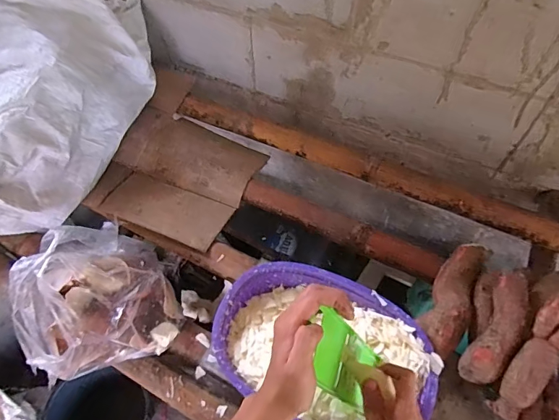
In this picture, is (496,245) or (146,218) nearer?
(146,218)

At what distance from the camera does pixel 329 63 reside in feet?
2.74

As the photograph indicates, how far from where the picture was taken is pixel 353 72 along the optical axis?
828mm

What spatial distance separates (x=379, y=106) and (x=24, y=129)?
67.8cm

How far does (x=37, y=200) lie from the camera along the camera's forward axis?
747 mm

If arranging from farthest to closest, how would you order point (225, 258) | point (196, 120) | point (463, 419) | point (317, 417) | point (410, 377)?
point (196, 120) > point (225, 258) > point (463, 419) > point (317, 417) > point (410, 377)

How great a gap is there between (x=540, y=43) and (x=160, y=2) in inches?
29.78

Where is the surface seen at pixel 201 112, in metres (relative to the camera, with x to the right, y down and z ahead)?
(-0.181, -0.224, 0.941)

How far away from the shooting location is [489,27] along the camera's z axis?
2.130 feet

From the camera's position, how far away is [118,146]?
0.84m

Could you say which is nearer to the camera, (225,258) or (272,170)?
(225,258)

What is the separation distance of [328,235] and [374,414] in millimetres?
373

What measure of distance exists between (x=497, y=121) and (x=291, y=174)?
0.59 metres

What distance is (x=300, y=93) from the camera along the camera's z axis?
0.94m

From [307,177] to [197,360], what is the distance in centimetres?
68.6

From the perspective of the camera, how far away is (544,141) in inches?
30.23

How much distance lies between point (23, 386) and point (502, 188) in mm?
1468

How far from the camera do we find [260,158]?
904mm

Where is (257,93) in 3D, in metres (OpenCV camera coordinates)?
(-0.058, -0.295, 1.051)

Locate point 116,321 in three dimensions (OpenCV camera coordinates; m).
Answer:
(-0.233, 0.160, 0.579)

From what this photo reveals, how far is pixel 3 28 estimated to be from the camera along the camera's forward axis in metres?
0.80

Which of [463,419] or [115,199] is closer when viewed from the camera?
[463,419]

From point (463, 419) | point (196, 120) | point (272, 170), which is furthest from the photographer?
point (272, 170)
